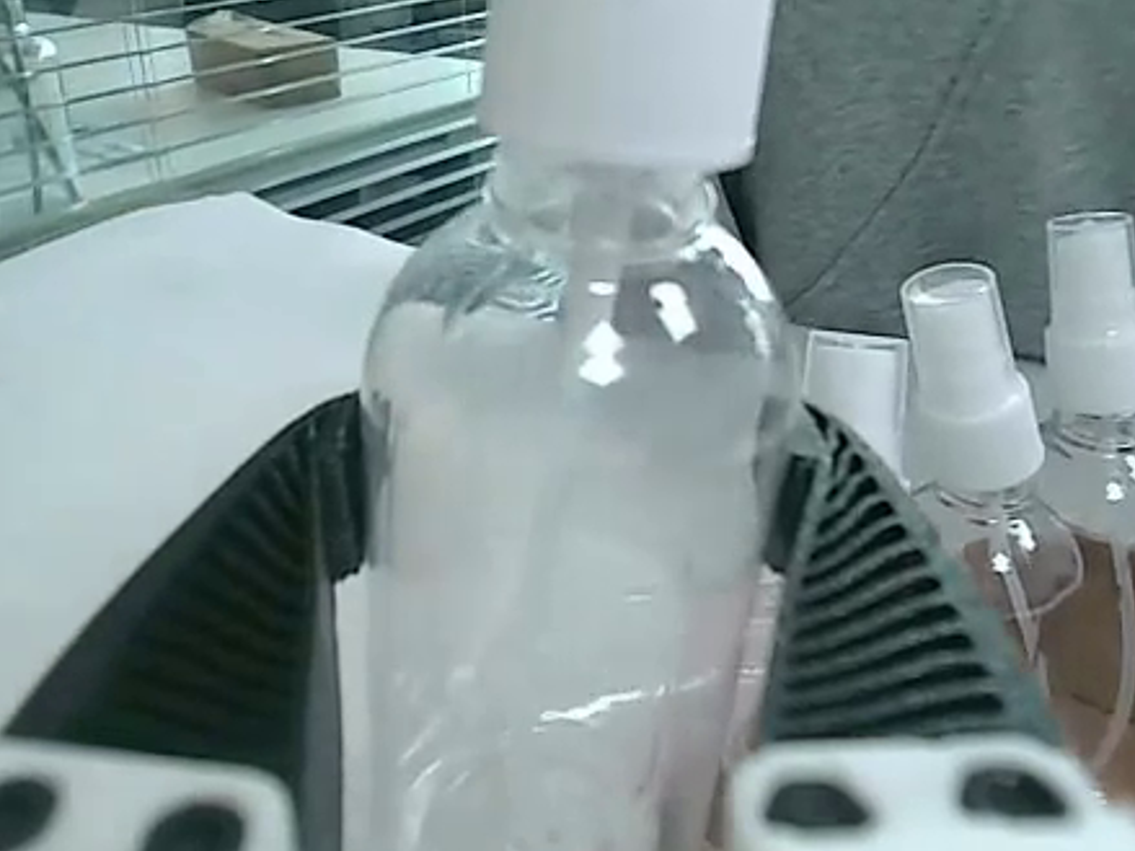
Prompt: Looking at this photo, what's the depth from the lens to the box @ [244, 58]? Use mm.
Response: about 901 millimeters

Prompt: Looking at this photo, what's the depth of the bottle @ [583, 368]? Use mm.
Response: about 106 millimeters

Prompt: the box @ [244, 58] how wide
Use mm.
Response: about 63 millimeters

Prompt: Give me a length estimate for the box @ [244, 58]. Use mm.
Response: about 127 millimeters

